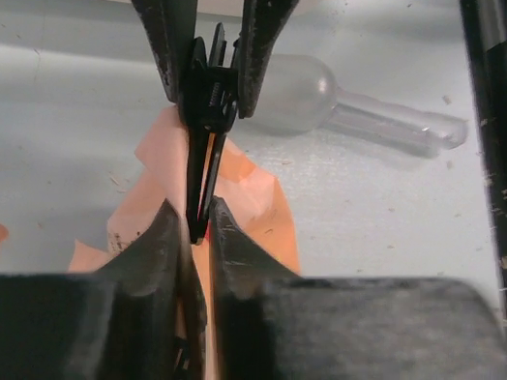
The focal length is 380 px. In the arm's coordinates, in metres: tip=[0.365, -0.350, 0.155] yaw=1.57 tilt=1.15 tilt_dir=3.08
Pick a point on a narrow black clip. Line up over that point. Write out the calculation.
Narrow black clip: at (209, 95)
Going straight down, the gripper lands at: (195, 195)
Gap right in the picture ≈ 0.003 m
Gap up in the picture ≈ 0.034 m
Picture right, in the arm's axes = (cos(yaw), sin(yaw)) = (cos(1.57), sin(1.57)) = (0.001, 1.000)
Picture up, in the arm's axes = (-sin(yaw), cos(yaw)) = (-1.000, 0.001)
Move = gap right × picture right + gap up × picture up = 0.003 × (0.001, 1.000) + 0.034 × (-1.000, 0.001) = (-0.034, 0.003) m
Goal = tip + move = (0.365, -0.350) + (-0.034, 0.003) = (0.331, -0.347) m
Distance to move = √((-0.034)² + 0.003²) = 0.034 m
Already lined up (within 0.02 m)? 0.034 ≥ 0.02, so no
